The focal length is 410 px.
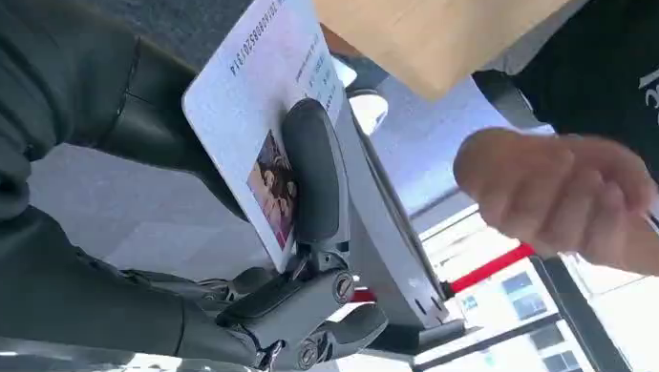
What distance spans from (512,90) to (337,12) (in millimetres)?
590

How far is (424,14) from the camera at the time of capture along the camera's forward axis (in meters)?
0.438

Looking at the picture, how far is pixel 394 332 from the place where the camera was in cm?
107.1

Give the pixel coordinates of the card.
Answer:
[260,87]

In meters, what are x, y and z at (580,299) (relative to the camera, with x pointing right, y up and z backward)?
(1.792, -0.819, -2.957)

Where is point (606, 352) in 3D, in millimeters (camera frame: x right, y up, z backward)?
(1881, -1133, -2788)

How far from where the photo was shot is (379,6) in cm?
40.3

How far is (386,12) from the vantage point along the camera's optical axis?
0.414 m

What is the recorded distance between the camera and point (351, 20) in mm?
404

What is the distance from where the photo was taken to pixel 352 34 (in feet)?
1.376

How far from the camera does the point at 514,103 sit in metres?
0.871

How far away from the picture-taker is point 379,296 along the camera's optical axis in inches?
45.71
